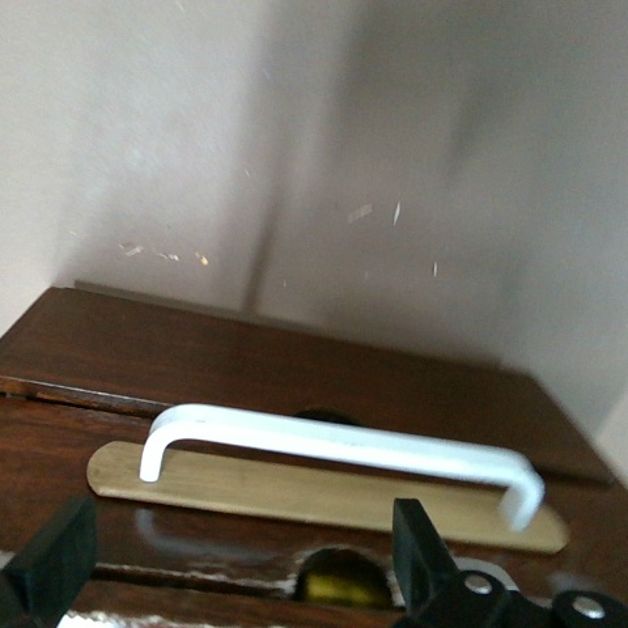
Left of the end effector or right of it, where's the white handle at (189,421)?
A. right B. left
B.
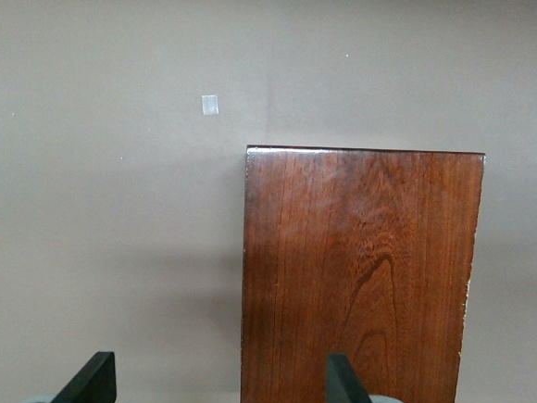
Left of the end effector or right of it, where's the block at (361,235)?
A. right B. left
A.
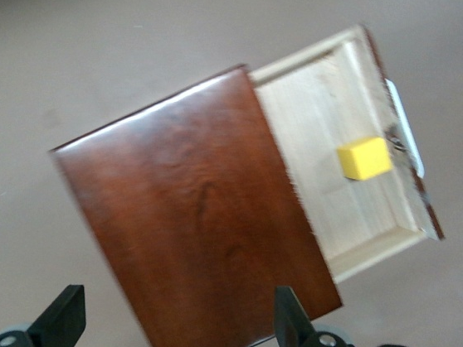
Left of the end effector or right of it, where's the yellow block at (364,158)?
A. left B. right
B.
